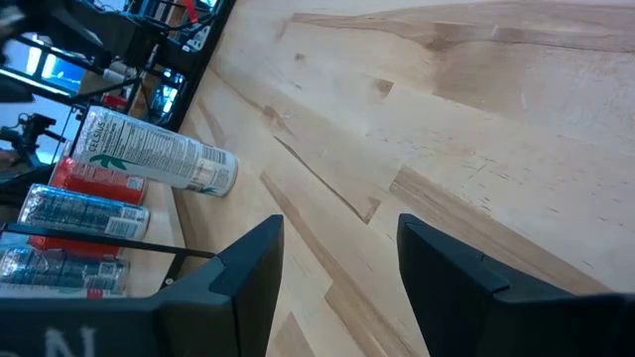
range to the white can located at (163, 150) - 0.324 m
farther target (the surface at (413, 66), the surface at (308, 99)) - the surface at (308, 99)
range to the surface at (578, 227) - 0.125 m
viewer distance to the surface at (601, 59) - 0.133 m
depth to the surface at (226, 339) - 0.058 m
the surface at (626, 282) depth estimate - 0.111 m
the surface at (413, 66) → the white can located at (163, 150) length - 0.249 m
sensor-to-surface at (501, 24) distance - 0.173 m
